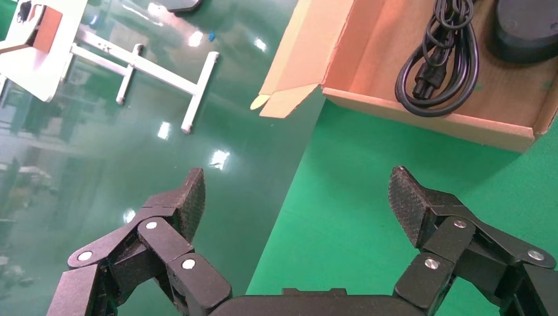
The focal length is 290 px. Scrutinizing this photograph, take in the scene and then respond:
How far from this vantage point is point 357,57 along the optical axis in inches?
12.53

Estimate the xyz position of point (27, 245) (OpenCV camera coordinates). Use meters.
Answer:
(-1.643, 0.549, 1.847)

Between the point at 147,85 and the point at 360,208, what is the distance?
2.041 m

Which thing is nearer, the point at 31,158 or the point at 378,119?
the point at 378,119

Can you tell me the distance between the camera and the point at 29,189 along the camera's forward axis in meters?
2.059

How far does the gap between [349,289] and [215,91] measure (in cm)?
151.1

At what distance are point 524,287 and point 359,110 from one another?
23.5 cm

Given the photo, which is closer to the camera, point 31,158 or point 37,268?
point 37,268

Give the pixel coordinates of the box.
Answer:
[428,122]

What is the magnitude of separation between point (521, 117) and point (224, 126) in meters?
1.443

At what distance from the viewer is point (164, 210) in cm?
11.7

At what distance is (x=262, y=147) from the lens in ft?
4.606

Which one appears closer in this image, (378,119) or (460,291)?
(460,291)

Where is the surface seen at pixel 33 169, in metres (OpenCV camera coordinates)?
(-1.843, 0.060, 2.119)

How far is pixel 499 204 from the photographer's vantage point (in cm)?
23.9

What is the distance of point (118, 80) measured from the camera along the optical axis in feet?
7.203

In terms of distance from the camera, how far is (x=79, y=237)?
5.745 feet

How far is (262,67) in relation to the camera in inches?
60.61
